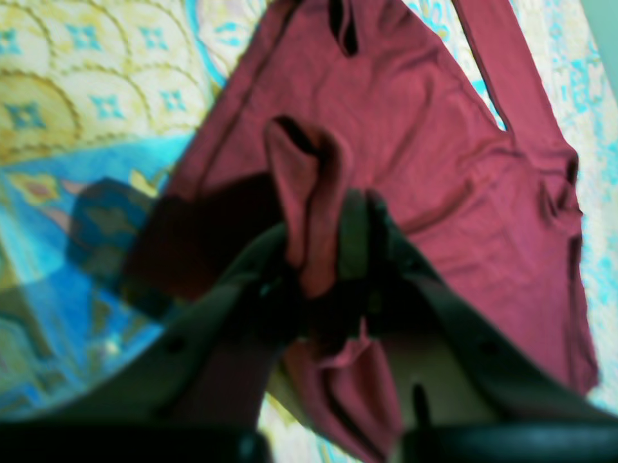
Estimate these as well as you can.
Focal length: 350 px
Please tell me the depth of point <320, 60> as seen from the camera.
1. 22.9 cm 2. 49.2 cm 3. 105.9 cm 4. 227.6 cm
1.
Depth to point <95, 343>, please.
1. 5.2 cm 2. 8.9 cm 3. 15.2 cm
3.
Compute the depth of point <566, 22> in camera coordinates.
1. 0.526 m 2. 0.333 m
1.
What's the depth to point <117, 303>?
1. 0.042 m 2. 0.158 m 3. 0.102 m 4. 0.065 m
2.
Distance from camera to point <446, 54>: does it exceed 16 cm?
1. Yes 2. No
1.
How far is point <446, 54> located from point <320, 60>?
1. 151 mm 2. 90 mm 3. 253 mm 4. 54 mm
1.
